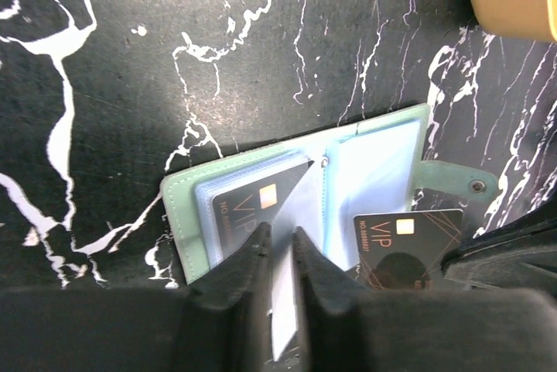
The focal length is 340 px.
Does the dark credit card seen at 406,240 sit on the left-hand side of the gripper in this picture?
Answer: No.
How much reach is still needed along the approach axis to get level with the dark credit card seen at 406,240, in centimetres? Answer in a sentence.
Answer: The axial distance from the jaws to the dark credit card seen at 406,240 is 1.3 centimetres.
